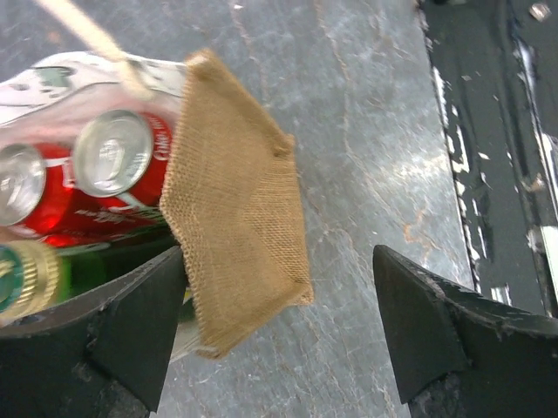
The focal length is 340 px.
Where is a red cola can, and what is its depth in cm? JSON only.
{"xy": [120, 154], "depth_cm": 19.4}
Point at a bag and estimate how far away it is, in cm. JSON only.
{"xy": [231, 208], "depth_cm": 19.3}
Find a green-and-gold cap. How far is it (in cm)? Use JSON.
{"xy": [30, 265], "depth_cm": 11.7}
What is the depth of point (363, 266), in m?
0.27
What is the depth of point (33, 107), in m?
0.19
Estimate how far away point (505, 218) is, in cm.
24.3
